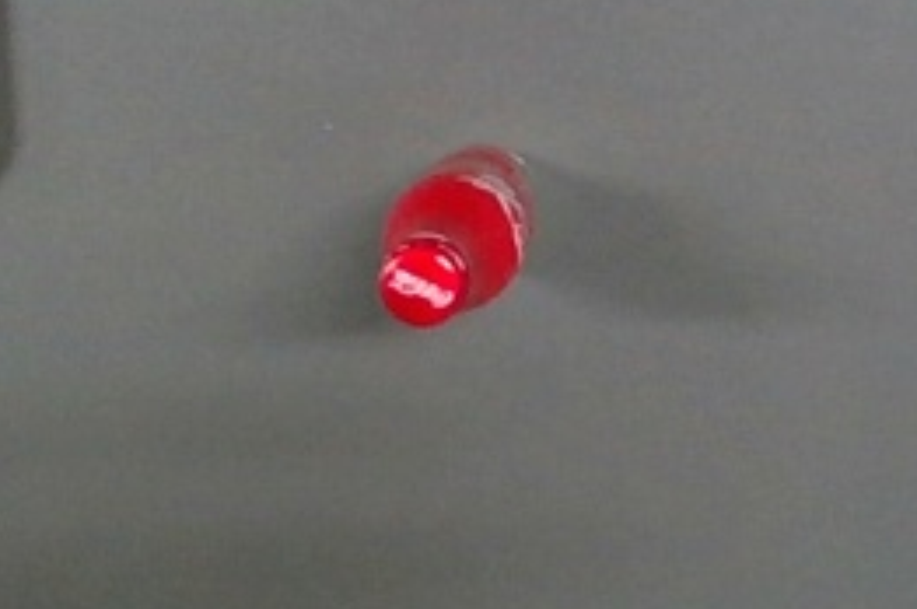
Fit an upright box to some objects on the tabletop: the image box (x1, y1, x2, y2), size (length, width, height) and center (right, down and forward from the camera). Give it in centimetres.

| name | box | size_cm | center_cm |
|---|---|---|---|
| red bottle | [378, 147, 532, 329] | [4.3, 4.2, 17.7] | [0.3, -3.2, 52.1] |

